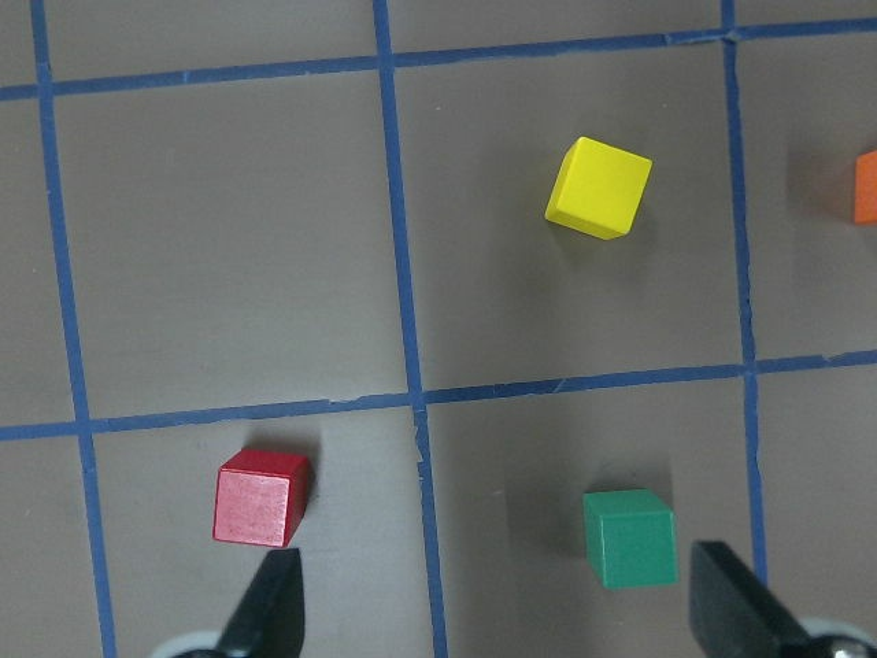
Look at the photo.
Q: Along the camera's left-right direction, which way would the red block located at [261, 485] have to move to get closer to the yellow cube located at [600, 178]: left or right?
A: right
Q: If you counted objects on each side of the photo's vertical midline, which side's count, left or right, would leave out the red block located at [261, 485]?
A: right
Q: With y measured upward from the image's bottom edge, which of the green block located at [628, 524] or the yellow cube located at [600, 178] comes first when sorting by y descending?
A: the yellow cube
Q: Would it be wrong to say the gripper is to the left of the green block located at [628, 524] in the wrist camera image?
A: no
